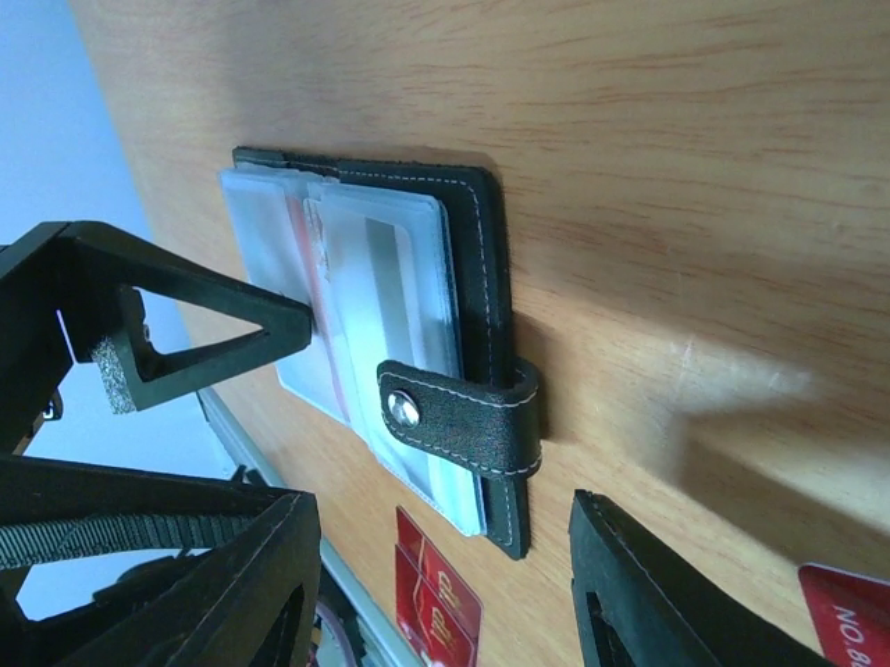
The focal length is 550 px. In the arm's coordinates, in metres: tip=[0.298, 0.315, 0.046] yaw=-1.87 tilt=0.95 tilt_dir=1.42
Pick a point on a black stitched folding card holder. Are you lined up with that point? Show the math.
Black stitched folding card holder: at (391, 246)
Spot straight below the gripper: (583, 439)
Error right in the image ≈ -0.051 m
Error up in the image ≈ 0.027 m
Image right, in the arm's axes = (cos(yaw), sin(yaw)) = (cos(-1.87), sin(-1.87)) = (-0.295, -0.956)
Image up, in the arm's axes = (-sin(yaw), cos(yaw)) = (0.956, -0.295)
Move = error right · image right + error up · image up = -0.051 · (-0.295, -0.956) + 0.027 · (0.956, -0.295) = (0.041, 0.041) m
Target = tip + move = (0.298, 0.315) + (0.041, 0.041) = (0.339, 0.356) m
Distance to move = √(0.041² + 0.041²) = 0.058 m
Lined up (within 0.02 m)? 0.058 ≥ 0.02, so no
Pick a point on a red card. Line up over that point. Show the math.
Red card: at (447, 582)
Spot straight below the gripper: (583, 439)
Error right in the image ≈ -0.049 m
Error up in the image ≈ -0.116 m
Image right, in the arm's axes = (cos(yaw), sin(yaw)) = (cos(-1.87), sin(-1.87)) = (-0.295, -0.956)
Image up, in the arm's axes = (-sin(yaw), cos(yaw)) = (0.956, -0.295)
Move = error right · image right + error up · image up = -0.049 · (-0.295, -0.956) + (-0.116) · (0.956, -0.295) = (-0.096, 0.081) m
Target = tip + move = (0.298, 0.315) + (-0.096, 0.081) = (0.202, 0.396) m
Distance to move = √((-0.096)² + 0.081²) = 0.126 m
Lined up before the move (within 0.02 m)? 0.126 ≥ 0.02, so no
